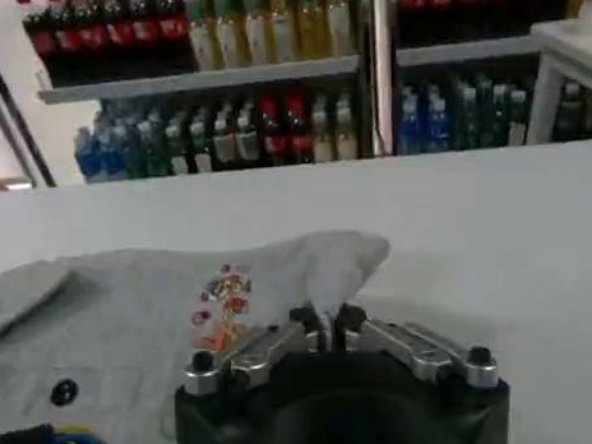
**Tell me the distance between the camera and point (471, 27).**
The camera's distance to point (471, 27) comes out to 1.062 m.

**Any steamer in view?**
No

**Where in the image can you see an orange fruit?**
I don't see any orange fruit in this image.

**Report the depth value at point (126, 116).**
Along the camera's viewing axis, point (126, 116) is 1.363 m out.

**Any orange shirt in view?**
No

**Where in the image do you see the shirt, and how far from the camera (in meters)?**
(120, 341), 0.260 m

